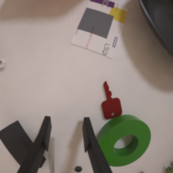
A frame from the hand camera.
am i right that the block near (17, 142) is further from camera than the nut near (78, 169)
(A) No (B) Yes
A
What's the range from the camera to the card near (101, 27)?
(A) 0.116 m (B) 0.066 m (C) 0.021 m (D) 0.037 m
A
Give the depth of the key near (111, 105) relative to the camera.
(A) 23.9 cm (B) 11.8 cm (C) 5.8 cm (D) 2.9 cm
B
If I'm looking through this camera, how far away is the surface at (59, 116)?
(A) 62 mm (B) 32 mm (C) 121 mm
C
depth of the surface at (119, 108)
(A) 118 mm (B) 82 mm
A
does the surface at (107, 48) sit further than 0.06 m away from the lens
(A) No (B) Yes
B
